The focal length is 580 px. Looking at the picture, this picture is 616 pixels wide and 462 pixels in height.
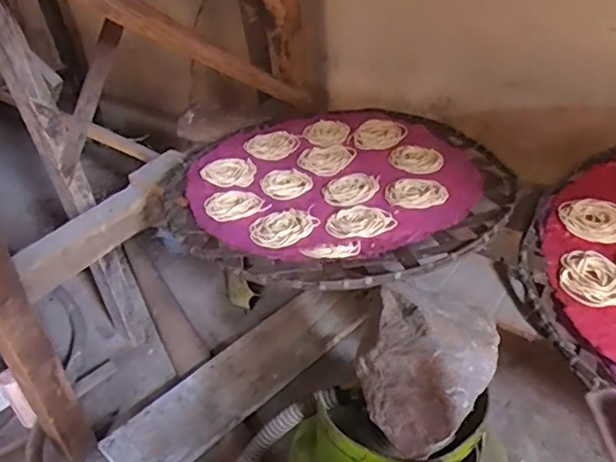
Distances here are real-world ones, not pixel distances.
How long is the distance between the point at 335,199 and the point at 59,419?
500mm

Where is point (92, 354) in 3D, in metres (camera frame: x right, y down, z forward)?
(-0.389, 0.222, 1.045)

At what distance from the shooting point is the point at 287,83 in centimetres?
105.6

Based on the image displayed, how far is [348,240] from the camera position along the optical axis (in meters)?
0.614

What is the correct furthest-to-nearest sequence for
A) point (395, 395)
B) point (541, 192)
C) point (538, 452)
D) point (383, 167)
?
point (538, 452)
point (383, 167)
point (541, 192)
point (395, 395)

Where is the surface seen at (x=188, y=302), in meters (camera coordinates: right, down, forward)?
(-0.247, 0.148, 1.201)

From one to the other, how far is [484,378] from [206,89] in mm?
1172

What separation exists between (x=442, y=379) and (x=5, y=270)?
1.641 feet

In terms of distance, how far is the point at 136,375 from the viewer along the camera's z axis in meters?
1.042

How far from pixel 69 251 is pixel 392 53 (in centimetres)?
67.2

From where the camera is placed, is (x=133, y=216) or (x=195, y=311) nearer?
(x=133, y=216)

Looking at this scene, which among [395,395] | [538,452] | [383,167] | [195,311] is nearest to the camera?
[395,395]

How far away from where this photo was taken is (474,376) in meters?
0.490

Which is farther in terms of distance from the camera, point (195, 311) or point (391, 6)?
point (195, 311)

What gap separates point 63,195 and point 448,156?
1.876 ft

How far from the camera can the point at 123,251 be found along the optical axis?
1.352m

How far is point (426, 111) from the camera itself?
1.083 metres

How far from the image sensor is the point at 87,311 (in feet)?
4.152

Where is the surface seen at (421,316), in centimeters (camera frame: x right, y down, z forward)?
(10.0, 7.5, 50.8)

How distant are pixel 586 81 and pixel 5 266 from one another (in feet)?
2.802

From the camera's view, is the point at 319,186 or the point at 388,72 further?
the point at 388,72

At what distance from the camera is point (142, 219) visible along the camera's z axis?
843 mm

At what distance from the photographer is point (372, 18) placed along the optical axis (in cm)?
107.9
